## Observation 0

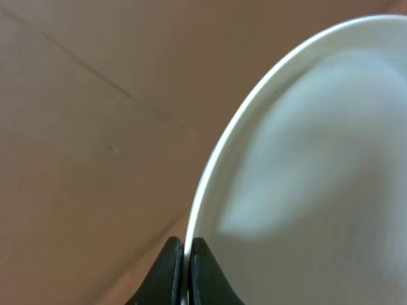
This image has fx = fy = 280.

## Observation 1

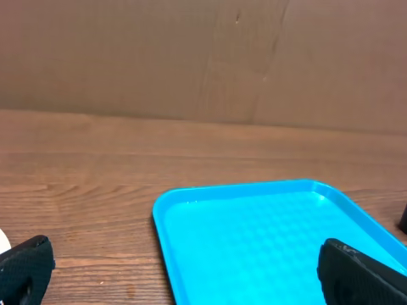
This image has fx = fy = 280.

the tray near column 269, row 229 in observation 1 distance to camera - 36.0 centimetres
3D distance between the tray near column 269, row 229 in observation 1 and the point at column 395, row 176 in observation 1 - 36.5 centimetres
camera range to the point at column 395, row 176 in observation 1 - 56.8 centimetres
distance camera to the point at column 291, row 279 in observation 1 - 29.8 centimetres
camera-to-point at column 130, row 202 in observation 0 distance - 57.0 centimetres
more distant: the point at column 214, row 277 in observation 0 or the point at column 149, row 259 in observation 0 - the point at column 149, row 259 in observation 0
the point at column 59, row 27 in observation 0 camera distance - 36.8 centimetres
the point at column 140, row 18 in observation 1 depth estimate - 50.6 centimetres
